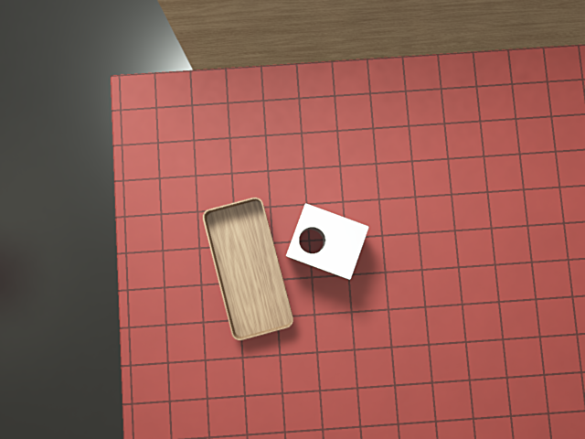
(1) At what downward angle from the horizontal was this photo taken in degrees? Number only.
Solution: 85
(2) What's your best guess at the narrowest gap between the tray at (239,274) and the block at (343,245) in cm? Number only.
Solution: 1.1
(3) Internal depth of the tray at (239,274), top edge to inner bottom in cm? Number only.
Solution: 2.0
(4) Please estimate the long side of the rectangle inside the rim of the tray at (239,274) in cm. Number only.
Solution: 15.9
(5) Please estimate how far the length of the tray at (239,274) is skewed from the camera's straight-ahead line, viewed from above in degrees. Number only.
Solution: 15
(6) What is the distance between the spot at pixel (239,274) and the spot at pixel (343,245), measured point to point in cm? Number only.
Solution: 13.8
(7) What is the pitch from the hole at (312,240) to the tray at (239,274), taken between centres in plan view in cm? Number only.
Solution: 8.3
